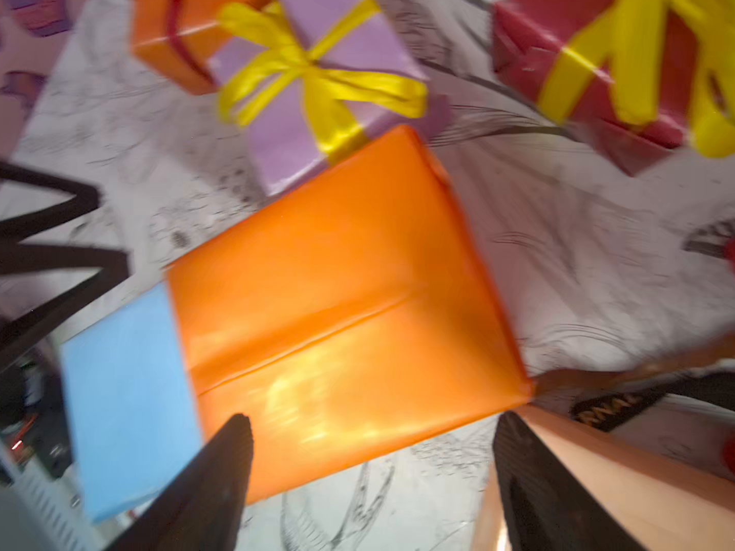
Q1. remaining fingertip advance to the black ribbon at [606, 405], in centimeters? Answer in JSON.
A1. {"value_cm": 9.6}

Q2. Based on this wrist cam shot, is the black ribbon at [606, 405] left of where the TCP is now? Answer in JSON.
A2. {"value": false}

